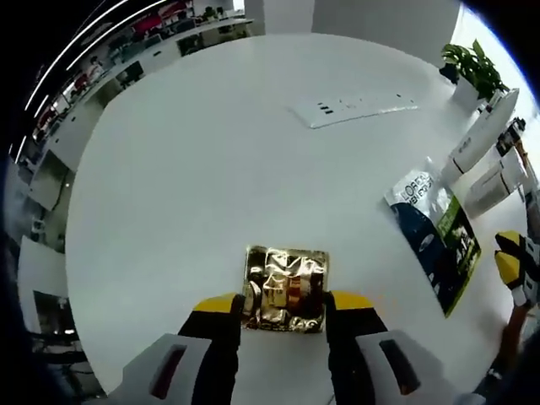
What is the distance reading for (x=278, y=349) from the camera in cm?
10.8

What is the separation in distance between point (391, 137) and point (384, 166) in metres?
0.063

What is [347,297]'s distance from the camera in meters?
0.090

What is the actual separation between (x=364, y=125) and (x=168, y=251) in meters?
0.267

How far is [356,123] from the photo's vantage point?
0.196 m

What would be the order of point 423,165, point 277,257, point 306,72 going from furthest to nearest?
point 306,72 > point 423,165 > point 277,257

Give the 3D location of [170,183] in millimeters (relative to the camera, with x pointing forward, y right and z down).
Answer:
(165, -116, -31)

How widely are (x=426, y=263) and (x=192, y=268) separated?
221 mm

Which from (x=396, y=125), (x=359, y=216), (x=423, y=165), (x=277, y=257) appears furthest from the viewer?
(x=396, y=125)

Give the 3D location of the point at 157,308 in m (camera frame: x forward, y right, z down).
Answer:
(0.115, -0.108, 0.086)

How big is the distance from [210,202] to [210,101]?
175 millimetres

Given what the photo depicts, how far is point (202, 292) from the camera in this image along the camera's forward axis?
12.5 centimetres

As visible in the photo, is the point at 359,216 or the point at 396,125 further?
the point at 396,125

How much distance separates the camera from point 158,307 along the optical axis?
0.116m

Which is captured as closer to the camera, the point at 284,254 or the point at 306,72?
the point at 284,254

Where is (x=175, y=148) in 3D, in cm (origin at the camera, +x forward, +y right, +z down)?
(18.4, -12.6, -7.8)

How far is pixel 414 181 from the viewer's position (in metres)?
0.162

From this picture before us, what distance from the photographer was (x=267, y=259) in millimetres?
125

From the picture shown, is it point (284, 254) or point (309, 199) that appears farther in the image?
point (309, 199)

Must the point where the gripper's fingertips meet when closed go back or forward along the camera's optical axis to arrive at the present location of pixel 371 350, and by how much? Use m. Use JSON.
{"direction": "back", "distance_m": 0.080}

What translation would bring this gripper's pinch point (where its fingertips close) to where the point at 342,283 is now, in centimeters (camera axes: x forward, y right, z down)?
(0.4, 5.3, 0.7)

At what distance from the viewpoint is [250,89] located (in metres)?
0.227

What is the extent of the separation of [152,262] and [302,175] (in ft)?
0.543

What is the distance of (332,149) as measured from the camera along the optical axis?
0.178 m

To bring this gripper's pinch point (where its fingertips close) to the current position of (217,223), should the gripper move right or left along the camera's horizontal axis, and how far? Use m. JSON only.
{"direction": "left", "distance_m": 0.050}

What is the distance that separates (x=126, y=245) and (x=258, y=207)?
0.150m

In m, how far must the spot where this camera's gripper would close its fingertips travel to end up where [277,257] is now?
0.018
